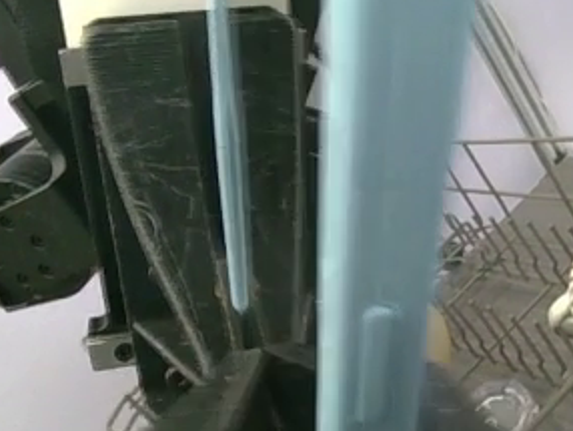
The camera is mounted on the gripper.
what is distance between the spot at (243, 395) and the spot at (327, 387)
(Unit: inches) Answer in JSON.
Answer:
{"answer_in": 1.5}
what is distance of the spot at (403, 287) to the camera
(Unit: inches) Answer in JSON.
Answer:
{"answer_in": 2.8}
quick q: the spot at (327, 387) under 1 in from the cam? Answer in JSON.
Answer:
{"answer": false}
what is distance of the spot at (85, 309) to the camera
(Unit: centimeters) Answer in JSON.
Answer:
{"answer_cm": 86.3}
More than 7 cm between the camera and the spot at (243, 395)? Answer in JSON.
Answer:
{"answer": true}
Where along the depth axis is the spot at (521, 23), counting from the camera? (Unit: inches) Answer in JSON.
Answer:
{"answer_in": 39.3}
